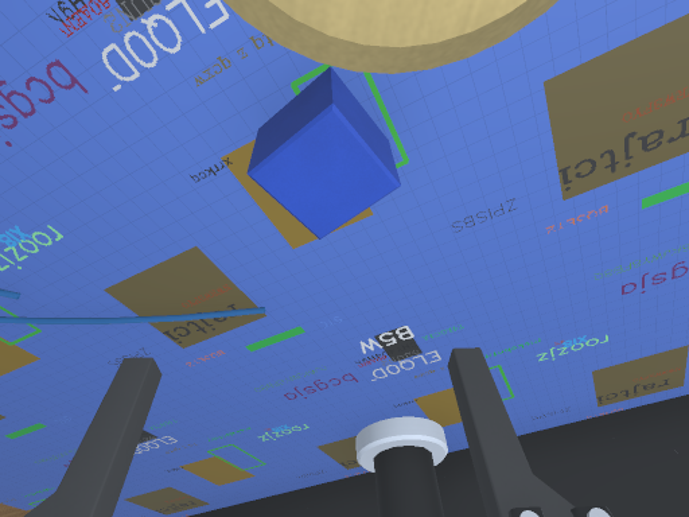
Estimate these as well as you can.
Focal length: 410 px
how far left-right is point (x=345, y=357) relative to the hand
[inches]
0.7 to the right
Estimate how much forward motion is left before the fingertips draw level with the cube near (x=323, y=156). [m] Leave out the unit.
0.065
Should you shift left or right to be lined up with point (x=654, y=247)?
right
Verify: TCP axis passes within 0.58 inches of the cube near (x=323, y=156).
nope
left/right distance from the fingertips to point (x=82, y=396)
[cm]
19.9 to the left
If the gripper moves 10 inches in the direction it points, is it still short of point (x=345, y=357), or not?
nope
